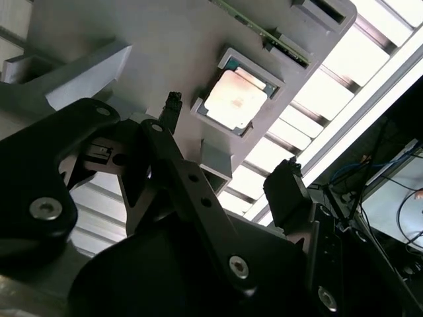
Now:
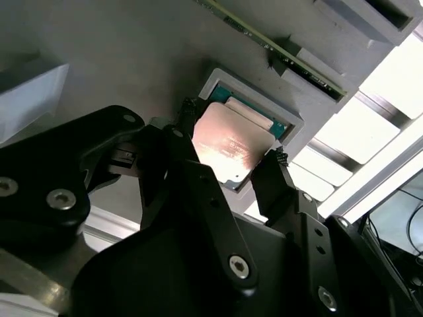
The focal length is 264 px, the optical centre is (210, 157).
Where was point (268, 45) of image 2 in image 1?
[261, 33]
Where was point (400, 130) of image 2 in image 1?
[354, 94]
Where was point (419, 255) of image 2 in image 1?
[408, 243]
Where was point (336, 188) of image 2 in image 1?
[312, 139]
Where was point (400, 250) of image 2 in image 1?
[392, 239]
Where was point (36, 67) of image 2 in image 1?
[115, 46]
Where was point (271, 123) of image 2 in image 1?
[264, 85]
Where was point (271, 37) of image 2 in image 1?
[265, 28]
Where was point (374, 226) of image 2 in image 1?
[366, 214]
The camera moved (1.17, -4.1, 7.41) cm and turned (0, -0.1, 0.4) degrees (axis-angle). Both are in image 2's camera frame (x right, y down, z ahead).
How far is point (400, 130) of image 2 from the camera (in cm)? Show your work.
Same point in image 1: (354, 94)
Lens distortion: small
Without the rotation = (354, 94) rotated by (0, 0.1, -0.4) degrees = (354, 93)
Disparity in x = 354 − 400 = -46 px
Pixels from centre = 354 − 210 = 144 px
Depth = (focal length × move right − pixels from centre × move ahead) / disparity = (264 × 1.17 − 144 × 7.41) / (-46) = (308.88 − 1067.04) / (-46) = -758.16 / (-46) = 16.5 cm
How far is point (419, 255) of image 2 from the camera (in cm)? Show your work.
Same point in image 1: (408, 243)
Lens distortion: small
Without the rotation = (408, 243) rotated by (0, 0.1, -0.4) degrees = (409, 242)
Disparity in y = 242 − 255 = -13 px
Pixels from centre = 242 − 157 = 85 px
Depth = (focal length × move down − pixels from centre × move ahead) / disparity = (264 × (-4.1) − 85 × 7.41) / (-13) = (-1082.4 − 629.85) / (-13) = -1712.25 / (-13) = 131.7 cm
